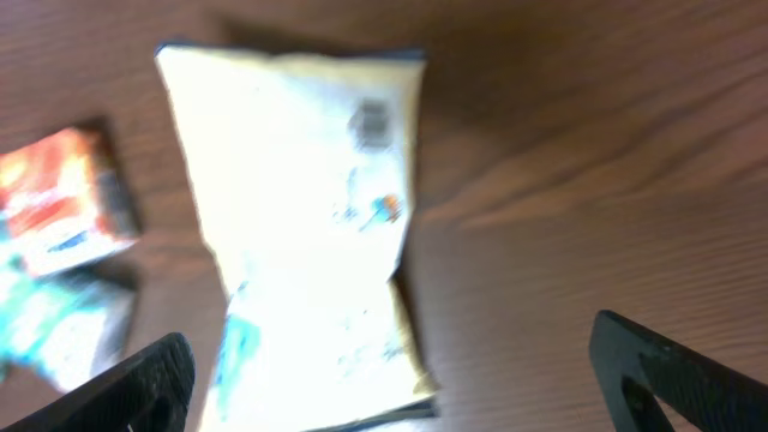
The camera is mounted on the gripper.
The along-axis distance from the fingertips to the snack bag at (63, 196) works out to 13.2 cm.
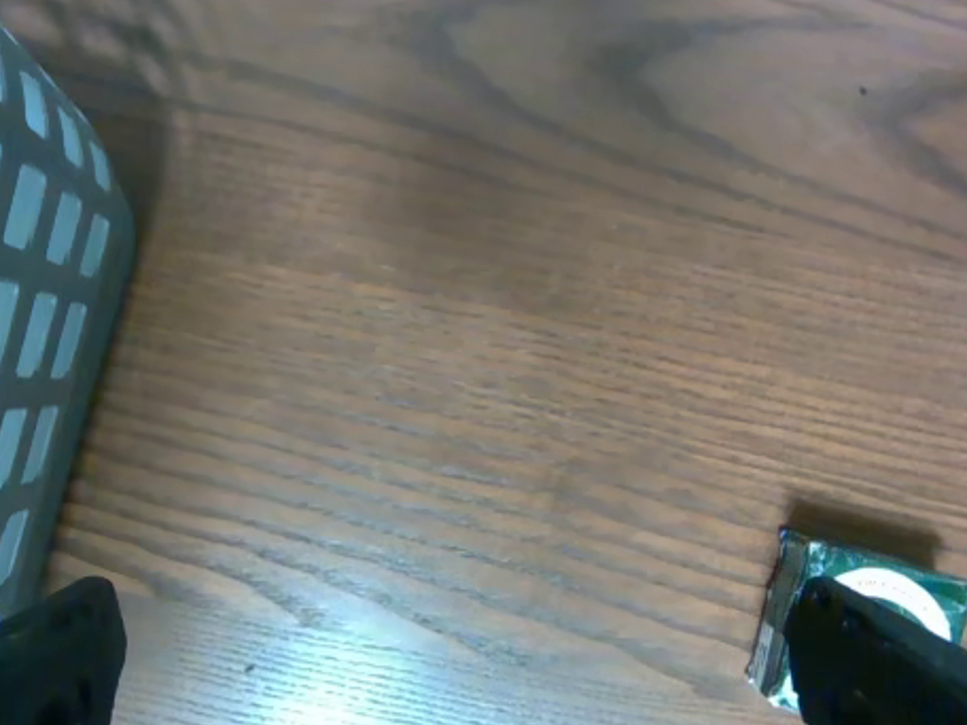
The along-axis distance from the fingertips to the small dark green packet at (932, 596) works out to 11.6 cm.
